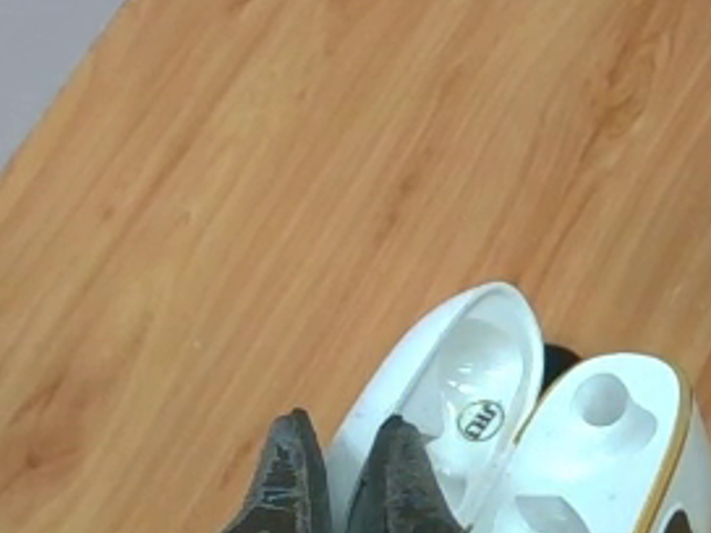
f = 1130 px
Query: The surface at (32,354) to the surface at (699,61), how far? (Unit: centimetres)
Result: About 36.3 cm, straight-line.
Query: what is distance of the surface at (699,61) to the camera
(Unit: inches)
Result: The camera is 20.4 in from the surface at (699,61).
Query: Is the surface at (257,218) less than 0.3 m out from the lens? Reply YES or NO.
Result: NO.
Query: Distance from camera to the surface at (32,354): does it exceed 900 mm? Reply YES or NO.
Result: NO.
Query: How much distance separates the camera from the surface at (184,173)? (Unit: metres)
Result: I'd estimate 0.616 m.
